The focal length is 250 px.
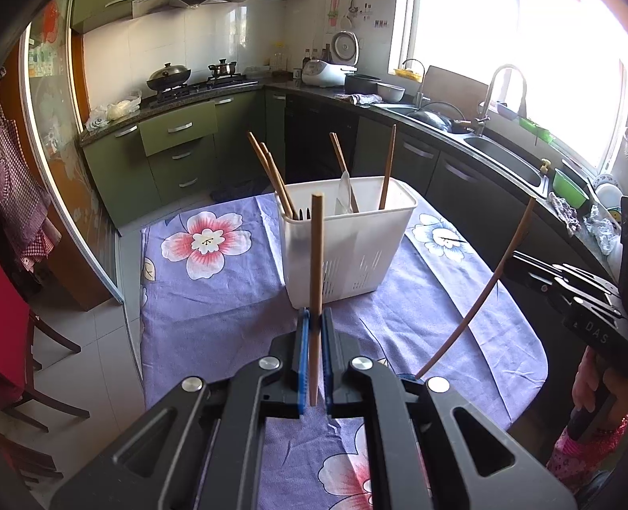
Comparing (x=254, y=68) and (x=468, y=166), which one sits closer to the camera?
(x=468, y=166)

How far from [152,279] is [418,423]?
40.3cm

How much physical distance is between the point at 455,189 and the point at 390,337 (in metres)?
0.658

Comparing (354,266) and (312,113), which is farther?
(312,113)

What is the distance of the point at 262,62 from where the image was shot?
163.7 cm

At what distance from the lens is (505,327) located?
1.006ft

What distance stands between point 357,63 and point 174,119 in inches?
48.89

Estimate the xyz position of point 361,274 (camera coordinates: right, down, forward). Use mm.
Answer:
(59, 25, 302)

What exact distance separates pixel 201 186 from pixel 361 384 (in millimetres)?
1812

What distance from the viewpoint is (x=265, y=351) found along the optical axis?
0.281m

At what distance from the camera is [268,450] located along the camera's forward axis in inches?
7.75

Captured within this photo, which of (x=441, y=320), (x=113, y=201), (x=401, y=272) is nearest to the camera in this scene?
(x=441, y=320)

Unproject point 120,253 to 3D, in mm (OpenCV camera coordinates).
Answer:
(-1310, -15, 1280)

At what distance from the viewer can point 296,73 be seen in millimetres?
1565

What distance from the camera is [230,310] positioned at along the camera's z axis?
316 mm

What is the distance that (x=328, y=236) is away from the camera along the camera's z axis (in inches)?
9.08

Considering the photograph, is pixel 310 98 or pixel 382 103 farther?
pixel 310 98

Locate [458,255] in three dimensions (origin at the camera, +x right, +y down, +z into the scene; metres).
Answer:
(0.279, 0.000, 0.416)

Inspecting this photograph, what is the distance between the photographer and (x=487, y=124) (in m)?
0.883

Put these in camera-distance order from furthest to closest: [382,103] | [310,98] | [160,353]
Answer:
[310,98] > [382,103] > [160,353]

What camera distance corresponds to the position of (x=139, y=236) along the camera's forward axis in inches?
54.94

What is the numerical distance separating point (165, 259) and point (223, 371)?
228 mm

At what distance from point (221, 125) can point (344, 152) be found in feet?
2.868
